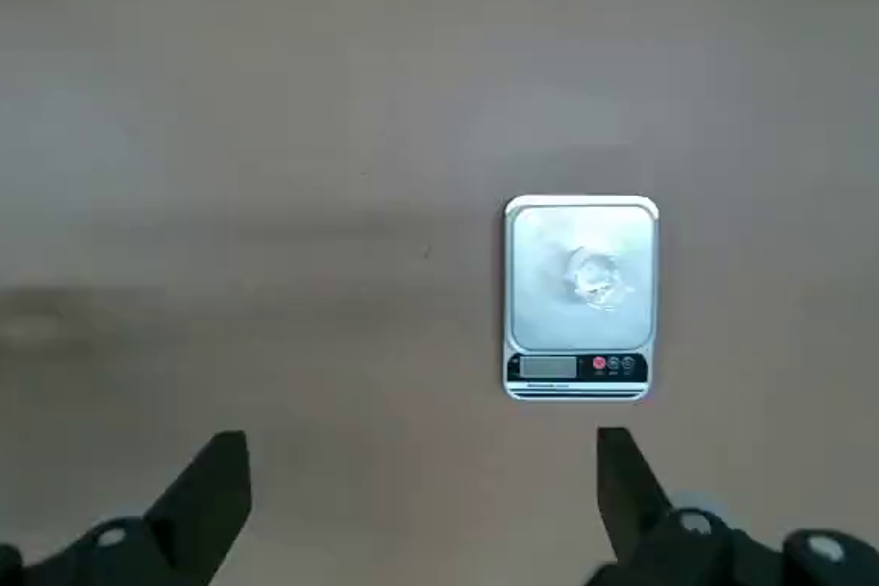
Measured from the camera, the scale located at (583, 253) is 21.9 in away.
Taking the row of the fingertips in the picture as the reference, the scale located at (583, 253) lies above it.
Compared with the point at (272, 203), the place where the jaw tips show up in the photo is lower.
